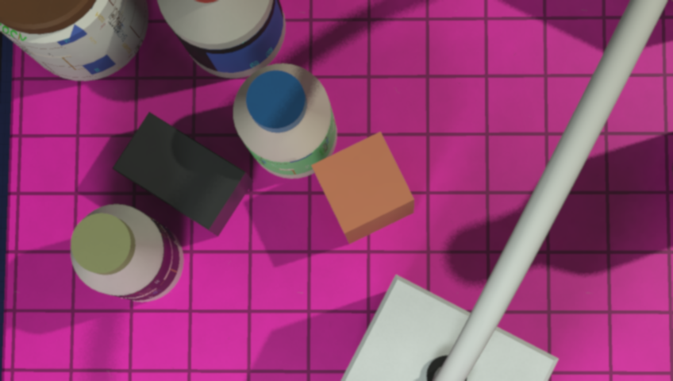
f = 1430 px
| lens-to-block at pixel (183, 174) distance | 78.8 cm |
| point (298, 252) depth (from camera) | 82.0 cm |
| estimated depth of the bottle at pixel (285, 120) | 72.1 cm |
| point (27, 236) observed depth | 83.0 cm |
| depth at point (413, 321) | 70.5 cm |
